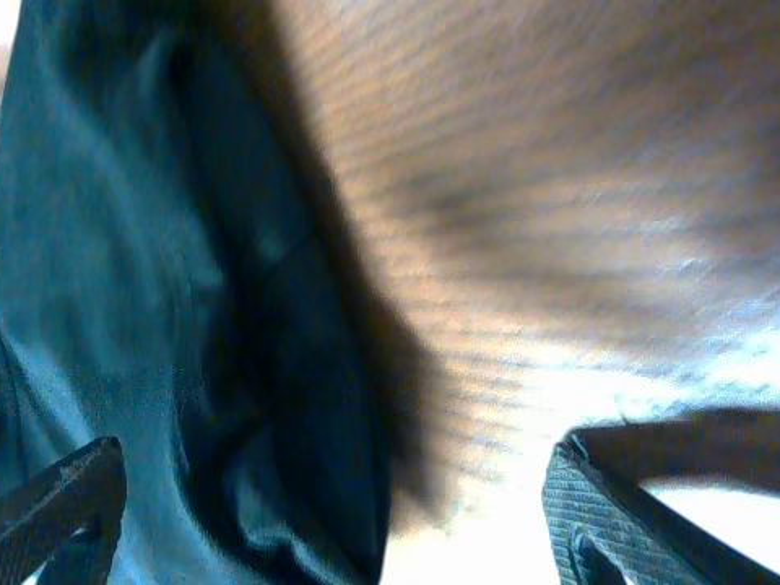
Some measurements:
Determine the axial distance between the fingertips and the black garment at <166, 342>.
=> 0.041 m
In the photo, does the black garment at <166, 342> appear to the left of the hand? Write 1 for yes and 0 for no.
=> 1
